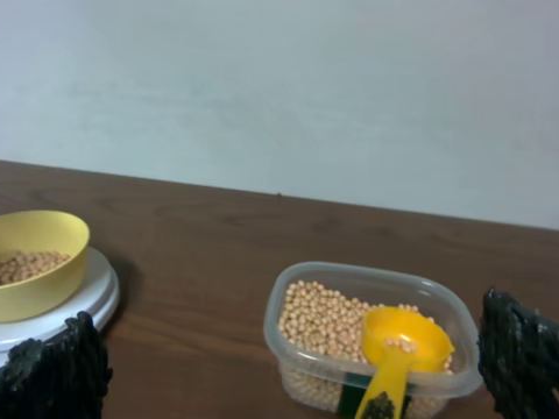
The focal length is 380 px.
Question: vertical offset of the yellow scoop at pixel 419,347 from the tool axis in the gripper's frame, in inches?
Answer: Move 6.0 inches down.

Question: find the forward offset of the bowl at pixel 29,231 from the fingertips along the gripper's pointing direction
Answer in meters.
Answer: Approximately 0.249 meters.

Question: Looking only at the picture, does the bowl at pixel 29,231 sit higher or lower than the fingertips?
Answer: In the picture, the bowl at pixel 29,231 appears higher than the fingertips.

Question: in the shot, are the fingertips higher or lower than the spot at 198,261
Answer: In the shot, the fingertips appear lower than the spot at 198,261.

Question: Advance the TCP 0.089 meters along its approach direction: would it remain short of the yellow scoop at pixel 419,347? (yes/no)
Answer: yes

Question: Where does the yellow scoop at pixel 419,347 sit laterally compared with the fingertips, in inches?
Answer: Should be 4.4 inches to the right.

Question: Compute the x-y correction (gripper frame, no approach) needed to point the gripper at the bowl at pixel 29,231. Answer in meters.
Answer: Go 0.244 meters to the left and 0.101 meters down.

